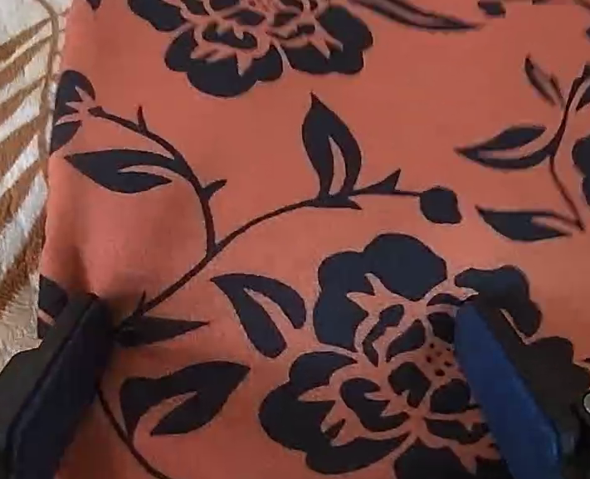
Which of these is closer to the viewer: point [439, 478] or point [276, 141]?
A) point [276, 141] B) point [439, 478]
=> B
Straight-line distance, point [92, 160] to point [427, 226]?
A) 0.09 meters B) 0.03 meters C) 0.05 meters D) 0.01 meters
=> A
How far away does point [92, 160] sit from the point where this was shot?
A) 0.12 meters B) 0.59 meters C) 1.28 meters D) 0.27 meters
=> A
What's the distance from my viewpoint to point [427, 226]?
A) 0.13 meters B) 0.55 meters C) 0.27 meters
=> A
